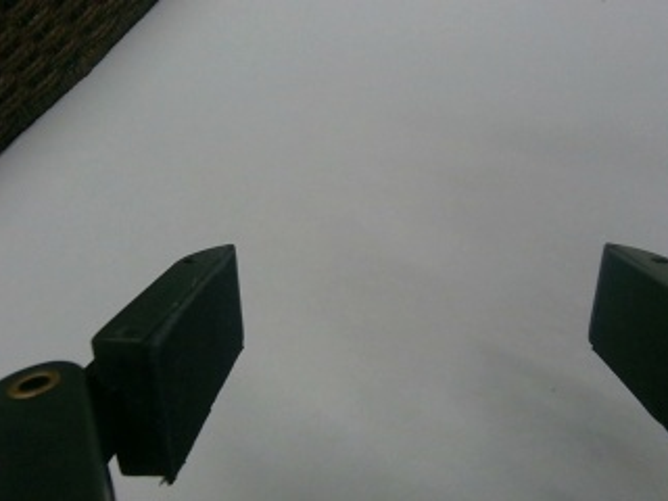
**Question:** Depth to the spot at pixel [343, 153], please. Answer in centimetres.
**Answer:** ~21.3 cm

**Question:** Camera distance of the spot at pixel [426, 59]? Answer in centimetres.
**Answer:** ~22.3 cm

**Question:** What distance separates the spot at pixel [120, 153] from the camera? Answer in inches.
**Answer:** ~11.1 in

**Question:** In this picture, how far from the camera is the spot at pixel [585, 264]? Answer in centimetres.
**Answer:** ~14.7 cm

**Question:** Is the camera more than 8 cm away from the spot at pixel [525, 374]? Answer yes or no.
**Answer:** Yes

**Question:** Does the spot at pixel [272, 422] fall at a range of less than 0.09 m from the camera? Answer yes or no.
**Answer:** No

